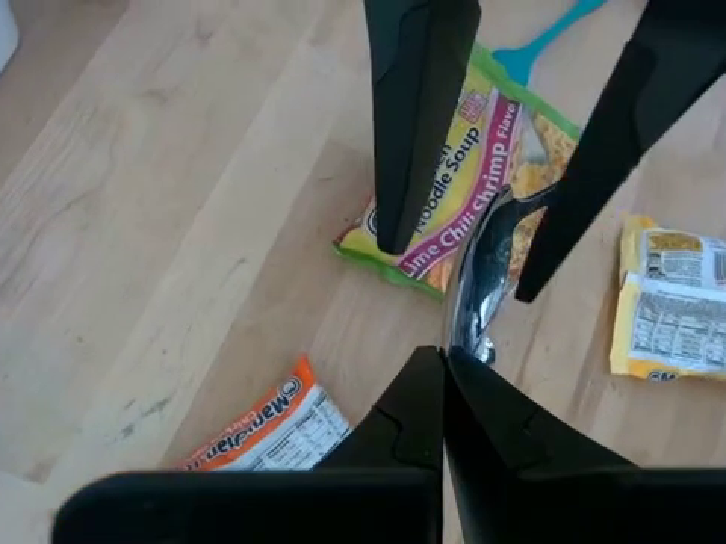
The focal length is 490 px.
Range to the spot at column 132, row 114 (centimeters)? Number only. 29.4
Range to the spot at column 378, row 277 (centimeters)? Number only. 31.8
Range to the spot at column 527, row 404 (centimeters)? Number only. 7.4
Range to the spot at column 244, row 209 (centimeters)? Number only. 30.3
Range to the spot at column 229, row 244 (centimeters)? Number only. 29.7
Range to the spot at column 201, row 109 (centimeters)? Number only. 30.5
